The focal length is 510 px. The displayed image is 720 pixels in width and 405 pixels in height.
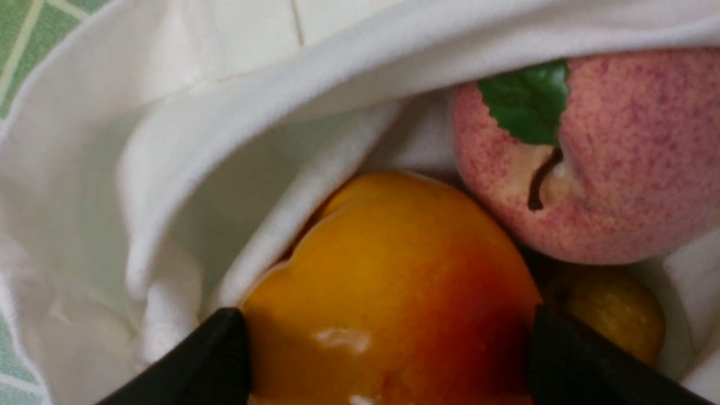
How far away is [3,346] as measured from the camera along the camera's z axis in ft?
0.552

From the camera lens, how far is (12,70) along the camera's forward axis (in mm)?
150

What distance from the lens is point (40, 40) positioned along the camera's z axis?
0.149m

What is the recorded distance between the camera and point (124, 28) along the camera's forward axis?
14.2cm

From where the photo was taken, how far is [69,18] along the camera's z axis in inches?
5.86
